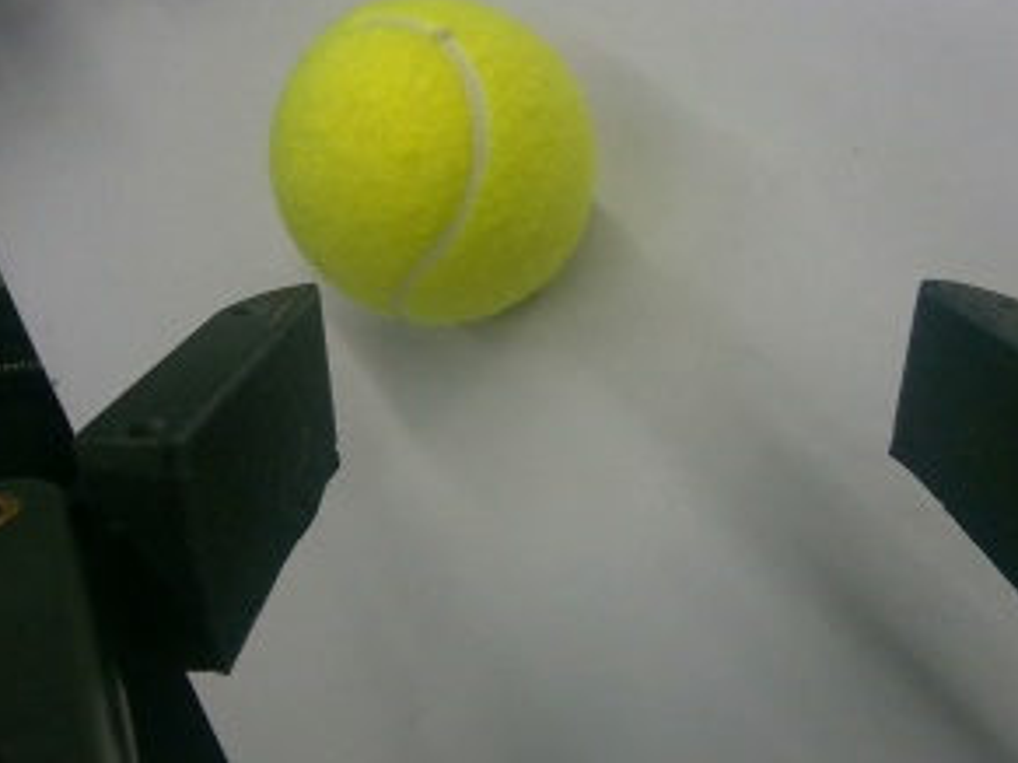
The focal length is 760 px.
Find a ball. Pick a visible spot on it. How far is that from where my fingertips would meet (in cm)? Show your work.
Where the fingertips would meet: at (622, 386), depth ≈ 11.2 cm
Ball: at (435, 159), depth ≈ 12.9 cm
Ahead = object depth − fingertip depth = 12.9 − 11.2 = 1.7 cm
Right of the fingertips ≈ -3.0 cm
Down from the fingertips ≈ -3.8 cm
Straight-line distance = √(ahead² + right² + down²) = √(1.7² + (-3.0)² + (-3.8)²) = 5.1 cm
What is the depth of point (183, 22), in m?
0.276
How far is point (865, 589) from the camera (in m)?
0.132
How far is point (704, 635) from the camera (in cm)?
13.7
